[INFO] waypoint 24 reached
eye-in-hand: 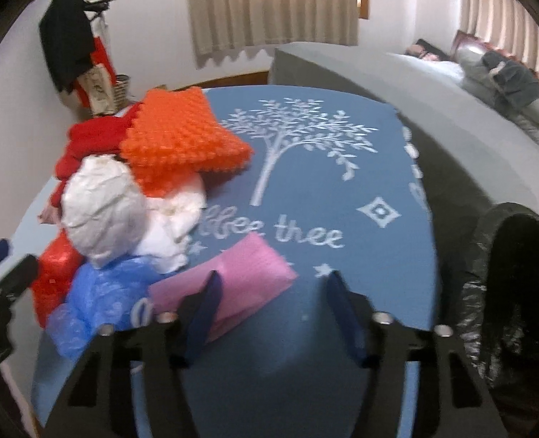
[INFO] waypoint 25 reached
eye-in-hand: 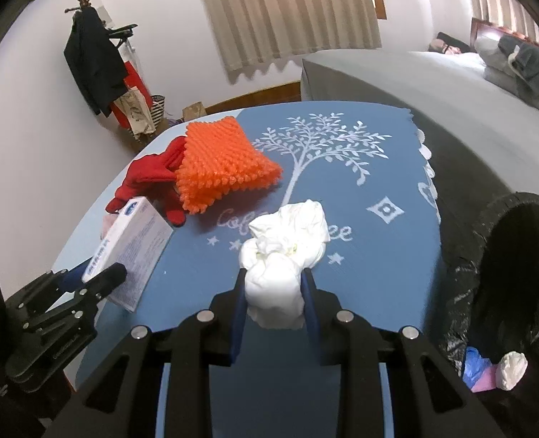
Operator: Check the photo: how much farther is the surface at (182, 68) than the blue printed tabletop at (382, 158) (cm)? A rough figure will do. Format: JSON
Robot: {"estimate_cm": 134}
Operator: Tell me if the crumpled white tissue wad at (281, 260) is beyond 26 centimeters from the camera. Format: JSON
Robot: {"estimate": false}
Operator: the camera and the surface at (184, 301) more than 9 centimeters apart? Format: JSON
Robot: {"estimate": true}
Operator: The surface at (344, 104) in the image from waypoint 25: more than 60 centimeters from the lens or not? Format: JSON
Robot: {"estimate": false}
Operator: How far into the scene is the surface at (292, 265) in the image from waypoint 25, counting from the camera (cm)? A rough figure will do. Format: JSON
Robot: {"estimate_cm": 11}
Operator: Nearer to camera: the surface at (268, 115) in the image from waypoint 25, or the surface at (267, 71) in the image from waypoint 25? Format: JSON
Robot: {"estimate": "surface at (268, 115) in the image from waypoint 25"}
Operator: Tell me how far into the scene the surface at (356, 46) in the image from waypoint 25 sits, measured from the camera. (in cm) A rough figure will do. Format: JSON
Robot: {"estimate_cm": 148}
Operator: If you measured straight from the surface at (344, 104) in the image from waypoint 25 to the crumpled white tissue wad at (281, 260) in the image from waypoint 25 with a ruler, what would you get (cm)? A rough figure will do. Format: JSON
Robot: {"estimate_cm": 35}
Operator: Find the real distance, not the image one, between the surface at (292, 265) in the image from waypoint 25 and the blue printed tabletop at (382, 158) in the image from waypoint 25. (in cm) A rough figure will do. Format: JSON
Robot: {"estimate_cm": 18}
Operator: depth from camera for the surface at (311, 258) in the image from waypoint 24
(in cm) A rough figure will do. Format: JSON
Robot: {"estimate_cm": 13}
